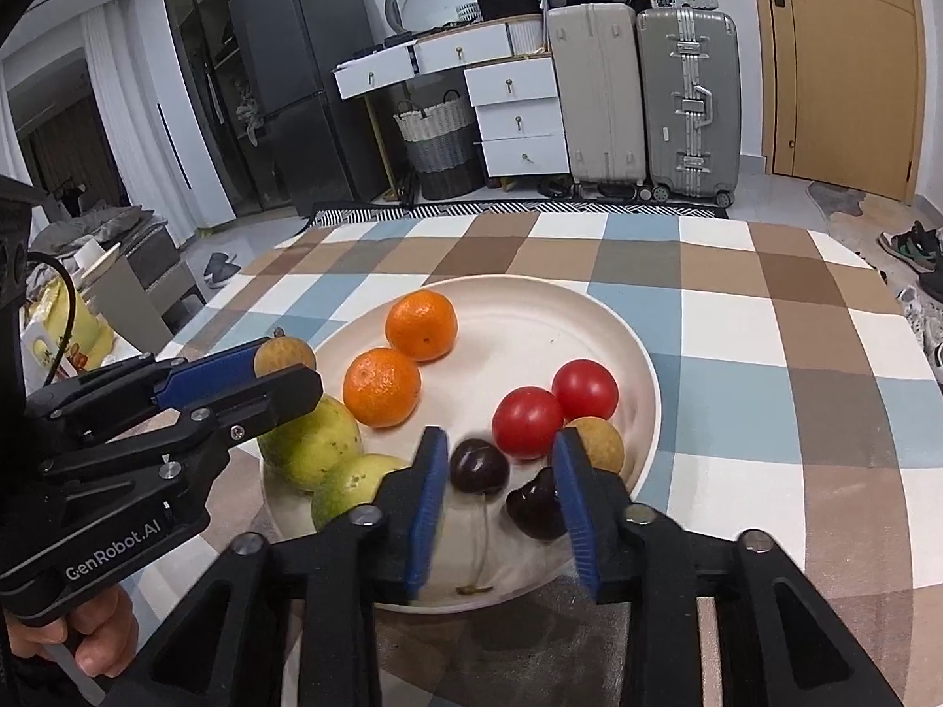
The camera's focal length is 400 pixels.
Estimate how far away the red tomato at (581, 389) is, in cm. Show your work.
Physical span ≈ 2.8 cm
Opposite edges: (552, 391), (617, 388)
Apparent span = √((617 - 552)² + (391 - 388)²) = 65 px
Depth = focal length · physical span / apparent span = 400 · 2.8 / 65 = 17.2 cm
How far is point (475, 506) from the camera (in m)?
0.160
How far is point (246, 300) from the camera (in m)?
0.372
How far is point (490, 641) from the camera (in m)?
0.118
